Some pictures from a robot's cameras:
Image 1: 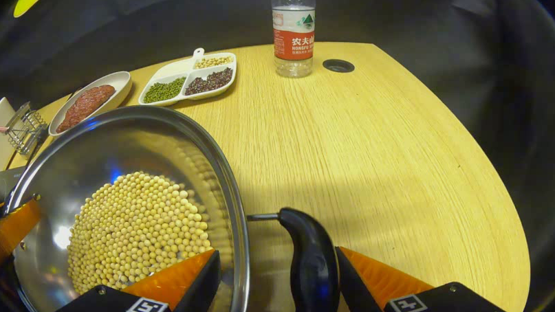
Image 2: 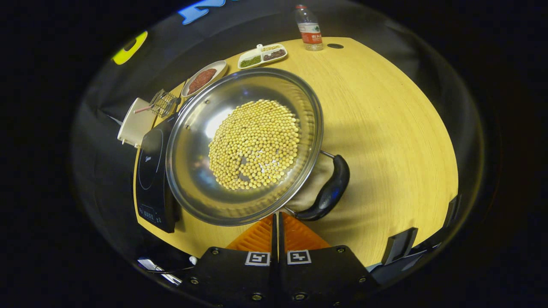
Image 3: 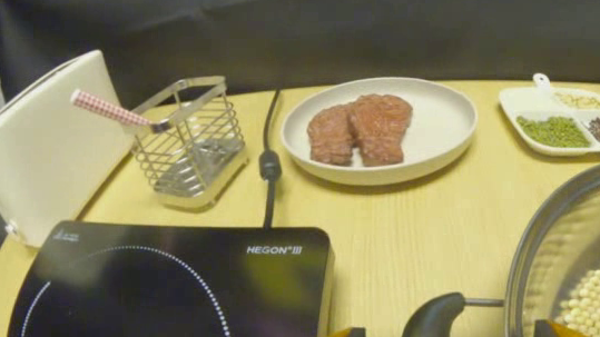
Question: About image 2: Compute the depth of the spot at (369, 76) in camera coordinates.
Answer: Around 21.6 cm.

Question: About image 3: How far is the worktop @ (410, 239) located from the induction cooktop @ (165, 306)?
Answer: About 19.4 cm apart.

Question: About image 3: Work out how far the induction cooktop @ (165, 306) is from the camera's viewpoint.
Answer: The depth is 19.8 cm.

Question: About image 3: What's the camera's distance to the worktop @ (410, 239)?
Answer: Roughly 26.9 cm.

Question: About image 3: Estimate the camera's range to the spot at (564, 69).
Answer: It's about 42.4 cm away.

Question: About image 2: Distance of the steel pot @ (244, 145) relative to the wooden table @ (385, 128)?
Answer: approx 25.8 cm

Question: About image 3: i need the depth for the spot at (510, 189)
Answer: About 28.3 cm from the camera.

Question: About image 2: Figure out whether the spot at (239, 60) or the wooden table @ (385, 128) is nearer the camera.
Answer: Going with the wooden table @ (385, 128).

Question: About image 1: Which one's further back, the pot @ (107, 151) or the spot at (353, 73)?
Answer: The spot at (353, 73) is the farther one.

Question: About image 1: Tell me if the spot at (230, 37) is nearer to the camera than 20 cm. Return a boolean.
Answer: false

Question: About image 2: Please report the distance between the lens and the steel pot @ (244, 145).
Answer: Depth: 22.3 cm.

